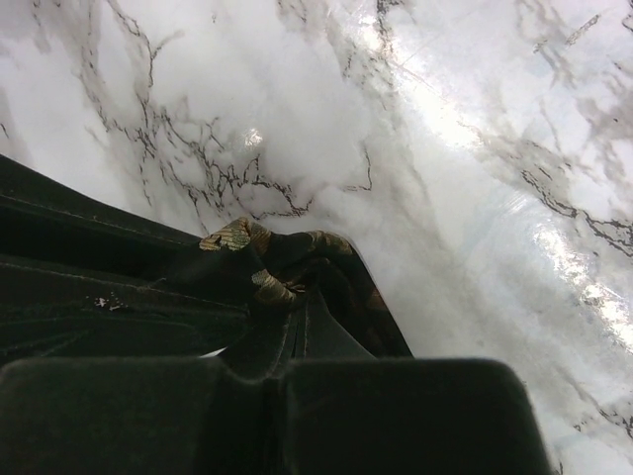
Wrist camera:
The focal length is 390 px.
Point [339, 409] from point [370, 192], distance? I need it in mm. Just the number. Answer: 117
Which one is closer up, point [339, 409] or point [235, 71]? Answer: point [339, 409]
Using depth, how far is point [583, 248] from point [534, 16]? I need it in mm. Just the number. Answer: 74
Is point [22, 221] nearer the camera than point [534, 16], or is it the reverse? Answer: point [22, 221]
Please tell me the depth of point [370, 192] as seen from the camera. I need it in mm. Just the number. Answer: 143
